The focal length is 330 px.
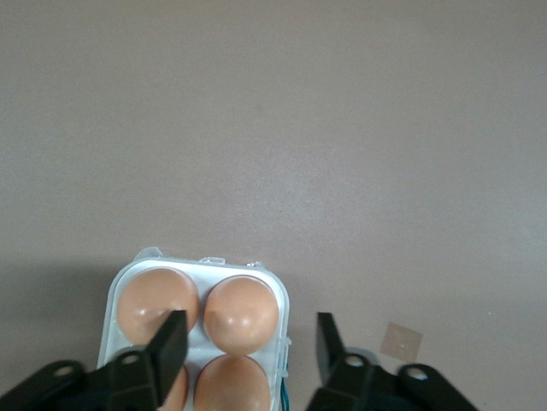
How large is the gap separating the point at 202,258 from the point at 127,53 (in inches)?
5.95

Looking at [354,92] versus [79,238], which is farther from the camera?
[354,92]

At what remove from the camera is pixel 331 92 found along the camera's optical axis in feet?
0.827

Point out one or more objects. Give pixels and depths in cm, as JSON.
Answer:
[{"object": "box", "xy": [129, 283], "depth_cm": 17.8}]

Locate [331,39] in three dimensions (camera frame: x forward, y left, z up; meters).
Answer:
(0.256, -0.043, 0.130)

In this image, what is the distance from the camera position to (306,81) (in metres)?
0.249

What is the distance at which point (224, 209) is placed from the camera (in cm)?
23.0

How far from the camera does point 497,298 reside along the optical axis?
0.261 meters

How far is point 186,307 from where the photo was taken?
0.179m

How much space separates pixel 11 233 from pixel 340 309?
222mm

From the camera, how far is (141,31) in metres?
0.231

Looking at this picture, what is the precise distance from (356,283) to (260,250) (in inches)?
2.96

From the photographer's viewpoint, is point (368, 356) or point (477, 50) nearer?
point (368, 356)

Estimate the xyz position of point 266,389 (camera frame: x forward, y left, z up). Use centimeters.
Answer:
(18.1, 0.5, -10.0)

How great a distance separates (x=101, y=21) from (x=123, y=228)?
5.67 inches

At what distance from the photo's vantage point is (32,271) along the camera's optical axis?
8.09 inches

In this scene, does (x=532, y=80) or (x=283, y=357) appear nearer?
(x=283, y=357)

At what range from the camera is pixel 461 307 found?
0.835 ft
